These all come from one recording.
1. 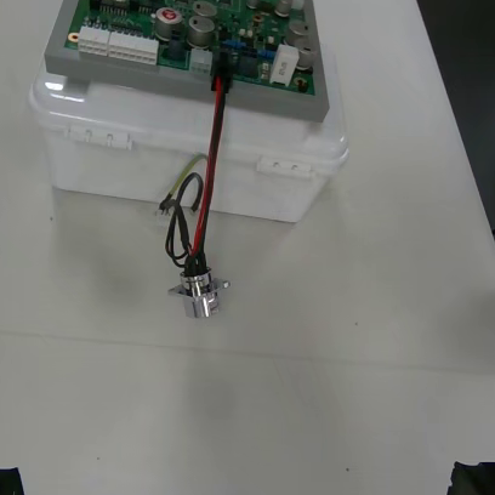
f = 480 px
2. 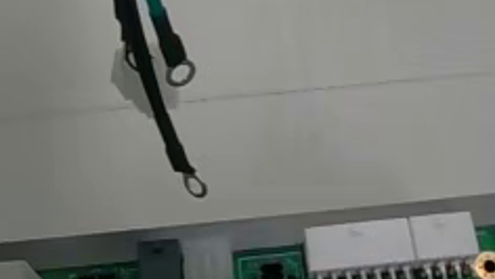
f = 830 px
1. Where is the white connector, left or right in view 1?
left
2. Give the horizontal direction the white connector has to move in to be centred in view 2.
left
